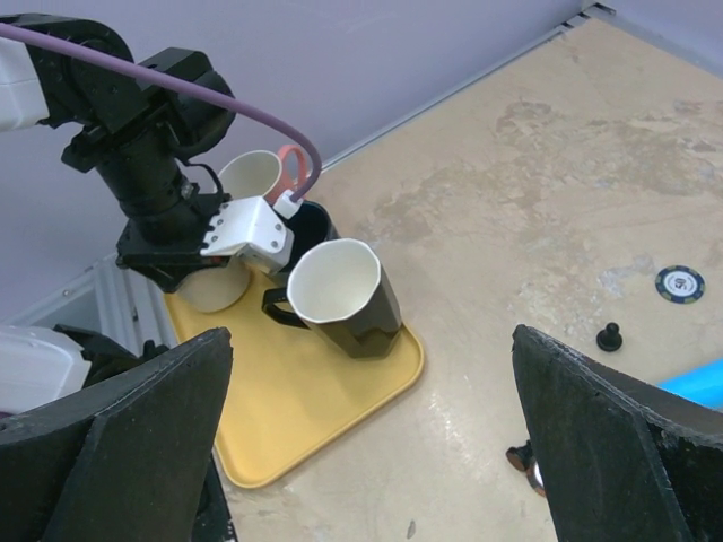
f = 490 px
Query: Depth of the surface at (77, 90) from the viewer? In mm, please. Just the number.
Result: 316
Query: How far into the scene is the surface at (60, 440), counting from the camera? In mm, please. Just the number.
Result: 73
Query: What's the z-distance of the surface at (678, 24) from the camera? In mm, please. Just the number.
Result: 621
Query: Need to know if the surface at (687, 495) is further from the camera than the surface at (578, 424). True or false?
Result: false
